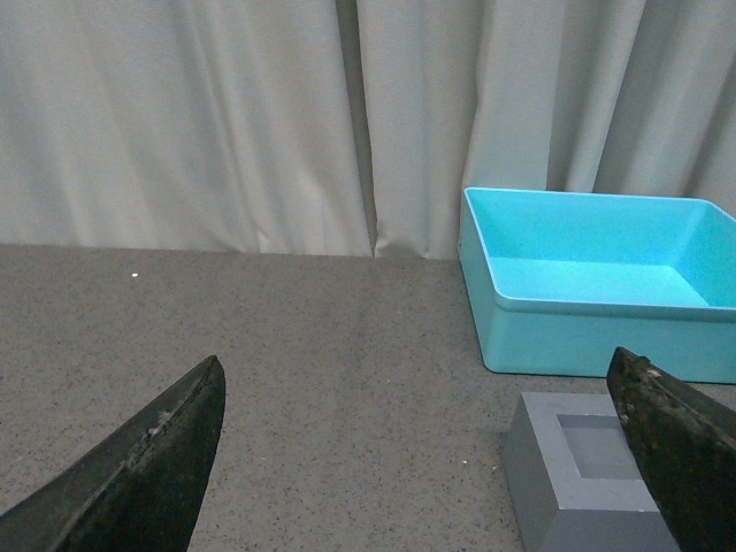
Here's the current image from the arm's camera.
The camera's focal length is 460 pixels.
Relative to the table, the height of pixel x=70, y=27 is 279 mm.
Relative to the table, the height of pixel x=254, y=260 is 0 mm.
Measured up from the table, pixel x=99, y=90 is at 215 mm.
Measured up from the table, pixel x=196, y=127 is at 174 mm.
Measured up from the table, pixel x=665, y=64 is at 260 mm.
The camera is 338 mm above the table.
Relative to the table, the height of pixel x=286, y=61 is 250 mm.
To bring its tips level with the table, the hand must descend 266 mm.
